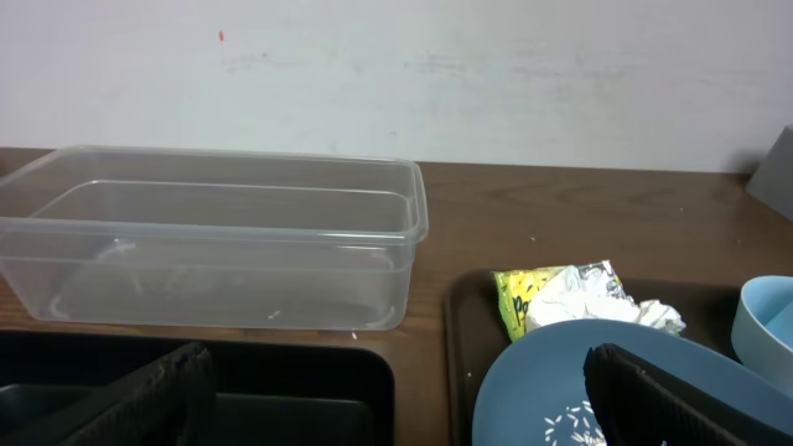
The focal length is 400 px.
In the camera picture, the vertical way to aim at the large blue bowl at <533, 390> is down.
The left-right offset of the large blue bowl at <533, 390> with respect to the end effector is 3 inches to the right.
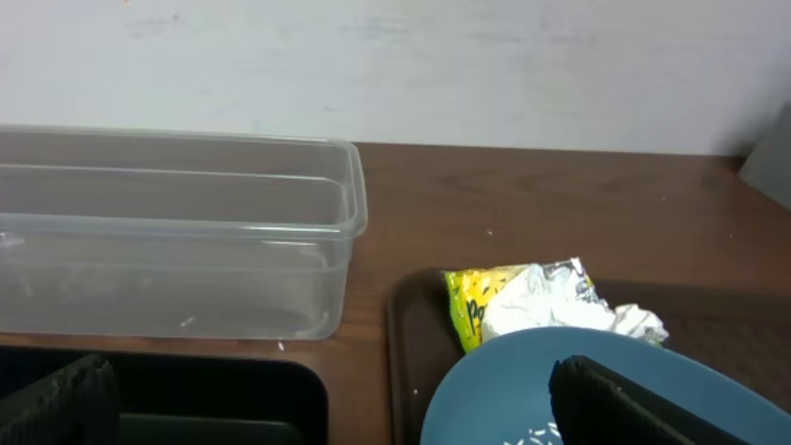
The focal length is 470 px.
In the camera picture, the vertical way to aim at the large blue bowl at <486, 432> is down.
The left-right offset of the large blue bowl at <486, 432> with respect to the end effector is 3 inches to the right.
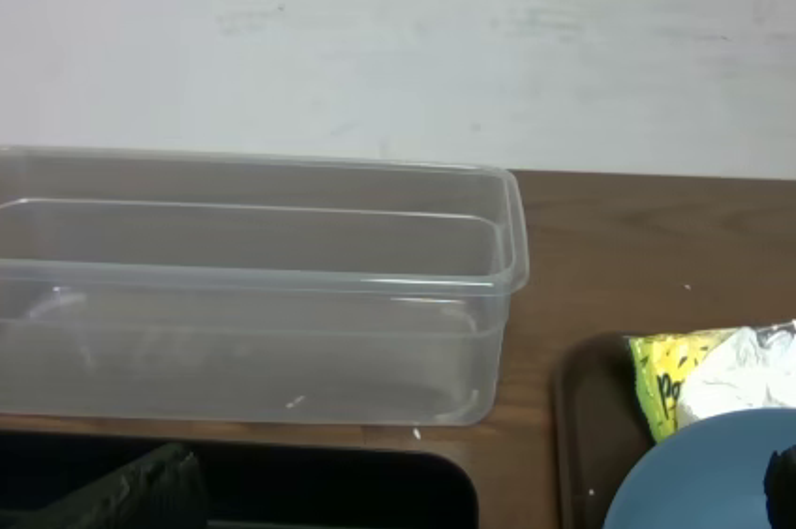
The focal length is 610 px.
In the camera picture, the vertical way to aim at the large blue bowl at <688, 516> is down.
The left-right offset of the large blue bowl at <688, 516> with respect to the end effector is 3 inches to the right.
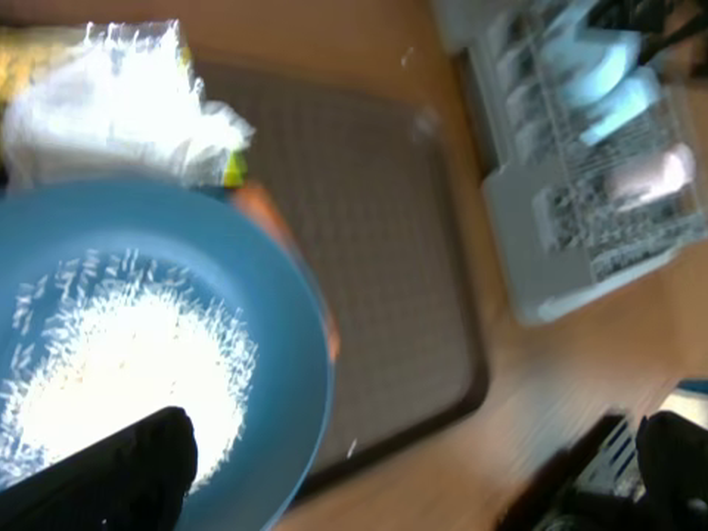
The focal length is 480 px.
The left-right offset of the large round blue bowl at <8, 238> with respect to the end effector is 7 inches to the left.
